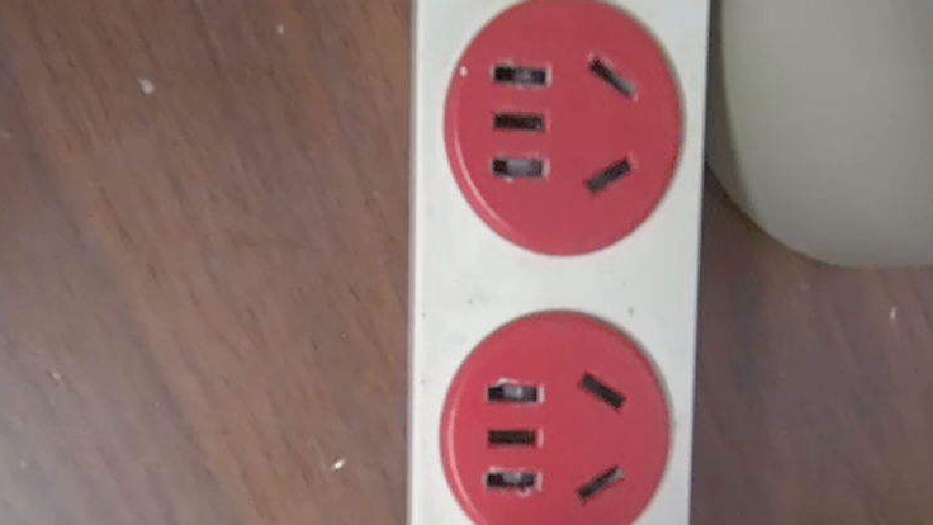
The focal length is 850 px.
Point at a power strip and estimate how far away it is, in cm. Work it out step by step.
Location: (563, 89)
Edges: (413, 218), (699, 227)
Span in the image = √((699 − 413)² + (227 − 218)²) = 286 px
Real span ≈ 4.3 cm
Distance = focal length × real span ÷ span in the image = 850 × 4.3 ÷ 286 = 12.8 cm
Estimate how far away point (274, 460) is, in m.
0.162
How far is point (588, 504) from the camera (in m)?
0.128
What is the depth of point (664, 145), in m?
0.127
